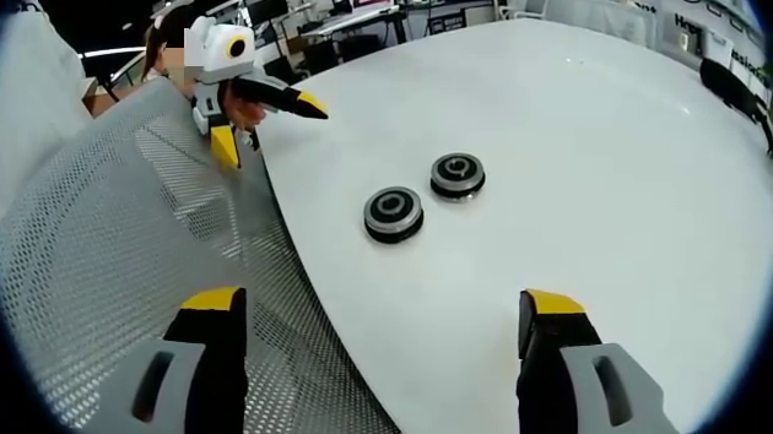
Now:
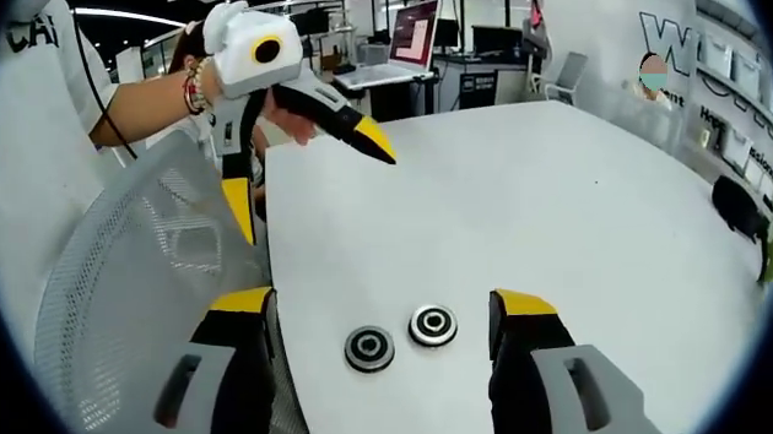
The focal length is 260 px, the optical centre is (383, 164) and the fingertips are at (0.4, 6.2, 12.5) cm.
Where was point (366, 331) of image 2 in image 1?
[385, 193]
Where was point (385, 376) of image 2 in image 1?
[415, 244]
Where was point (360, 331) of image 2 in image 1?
[378, 195]
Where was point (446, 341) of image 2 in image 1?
[475, 187]
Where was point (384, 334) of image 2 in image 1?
[406, 191]
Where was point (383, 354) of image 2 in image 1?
[409, 211]
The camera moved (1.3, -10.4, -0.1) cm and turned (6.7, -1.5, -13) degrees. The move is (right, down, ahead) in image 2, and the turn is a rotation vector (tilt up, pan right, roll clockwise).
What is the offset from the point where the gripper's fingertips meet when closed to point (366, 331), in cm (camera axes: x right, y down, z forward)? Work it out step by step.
Same point in image 1: (385, 193)
Lens distortion: too large to triangulate
Estimated depth ~ 19.7 cm
Right of the camera ~ -1.6 cm
Down from the camera ~ 15.0 cm
Offset = (right, down, depth) - fingertips = (-1.6, 15.0, 19.7) - (0.4, 6.2, 12.5) = (-2.0, 8.8, 7.2) cm
Is that point where the fingertips would close? no
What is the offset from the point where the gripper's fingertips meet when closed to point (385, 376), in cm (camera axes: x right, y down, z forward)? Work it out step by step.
Same point in image 1: (415, 244)
Lens distortion: too large to triangulate
Estimated depth ~ 16.9 cm
Right of the camera ~ 0.2 cm
Down from the camera ~ 18.4 cm
Offset = (right, down, depth) - fingertips = (0.2, 18.4, 16.9) - (0.4, 6.2, 12.5) = (-0.2, 12.2, 4.4) cm
Is that point where the fingertips would close? no
